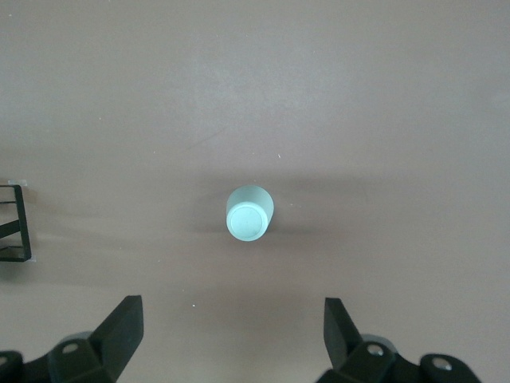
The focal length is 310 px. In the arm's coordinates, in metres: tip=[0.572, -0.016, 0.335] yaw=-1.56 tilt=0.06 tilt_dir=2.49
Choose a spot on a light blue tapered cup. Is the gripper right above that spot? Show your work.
Light blue tapered cup: pixel (250, 207)
Where the gripper would land: (254, 205)
Error right in the picture ~ -0.006 m
Error up in the picture ~ -0.001 m
Picture right, in the arm's axes = (cos(yaw), sin(yaw)) = (cos(-1.56), sin(-1.56)) = (0.011, -1.000)
Picture up, in the arm's axes = (-sin(yaw), cos(yaw)) = (1.000, 0.011)
Move = error right * picture right + error up * picture up = -0.006 * (0.011, -1.000) + (-0.001) * (1.000, 0.011) = (-0.001, 0.006) m
New position = tip + move = (0.572, -0.016) + (-0.001, 0.006) = (0.571, -0.010) m
Distance to move = sqrt((-0.001)**2 + 0.006**2) = 0.006 m
Lined up (within 0.02 m)? 0.006 < 0.02, so yes
